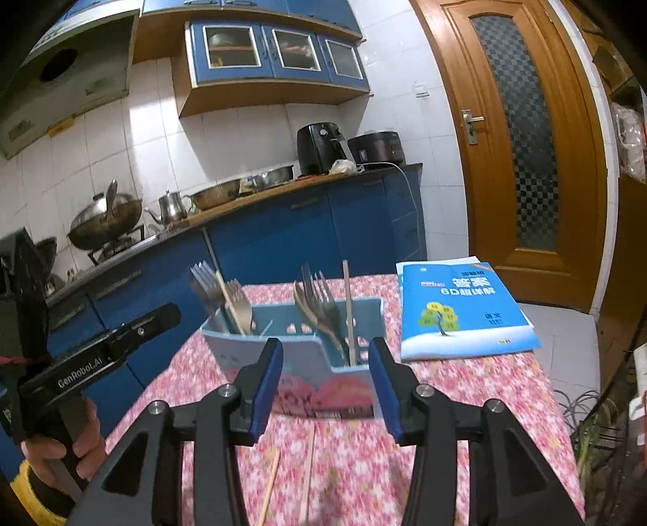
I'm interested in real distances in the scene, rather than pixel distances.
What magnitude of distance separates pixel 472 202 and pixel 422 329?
1.123 metres

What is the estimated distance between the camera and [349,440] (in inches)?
8.10

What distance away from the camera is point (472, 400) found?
0.209m

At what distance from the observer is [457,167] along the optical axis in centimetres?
113.9

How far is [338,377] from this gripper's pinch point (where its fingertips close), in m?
0.092

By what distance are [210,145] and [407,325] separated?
1.190 metres

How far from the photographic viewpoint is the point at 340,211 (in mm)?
947

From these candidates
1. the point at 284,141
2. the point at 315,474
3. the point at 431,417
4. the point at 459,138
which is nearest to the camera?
the point at 431,417

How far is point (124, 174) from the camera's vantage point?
74.5 centimetres

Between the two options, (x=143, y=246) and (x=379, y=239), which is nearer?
(x=143, y=246)

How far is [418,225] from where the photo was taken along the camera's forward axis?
138.8 cm

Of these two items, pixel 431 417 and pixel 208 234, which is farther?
pixel 208 234

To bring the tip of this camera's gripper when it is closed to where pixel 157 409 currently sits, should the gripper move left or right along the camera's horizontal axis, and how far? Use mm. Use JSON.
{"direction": "left", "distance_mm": 56}

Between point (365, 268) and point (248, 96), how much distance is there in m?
1.025

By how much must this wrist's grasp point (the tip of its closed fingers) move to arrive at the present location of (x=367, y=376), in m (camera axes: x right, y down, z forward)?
(0.036, 0.046, 0.074)

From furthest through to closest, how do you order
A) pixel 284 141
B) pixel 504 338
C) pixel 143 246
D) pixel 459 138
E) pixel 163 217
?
pixel 284 141
pixel 459 138
pixel 163 217
pixel 143 246
pixel 504 338

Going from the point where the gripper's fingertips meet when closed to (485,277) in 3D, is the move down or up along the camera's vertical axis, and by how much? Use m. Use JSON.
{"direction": "up", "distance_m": 0.044}

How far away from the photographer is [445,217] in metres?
1.343

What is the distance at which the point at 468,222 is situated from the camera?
3.948 feet

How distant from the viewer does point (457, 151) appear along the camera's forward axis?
3.576 feet

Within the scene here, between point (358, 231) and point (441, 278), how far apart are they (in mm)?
641

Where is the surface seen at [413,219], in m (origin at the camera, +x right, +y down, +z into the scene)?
(0.516, -0.355, 1.338)

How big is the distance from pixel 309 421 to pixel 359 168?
3.253 feet

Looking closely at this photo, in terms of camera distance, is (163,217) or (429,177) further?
(429,177)

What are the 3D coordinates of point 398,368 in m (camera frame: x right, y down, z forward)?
(0.029, 0.034, 0.090)

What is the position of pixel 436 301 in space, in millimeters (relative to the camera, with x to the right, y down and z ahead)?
(177, 32, 362)

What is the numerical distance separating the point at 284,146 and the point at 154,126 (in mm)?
739
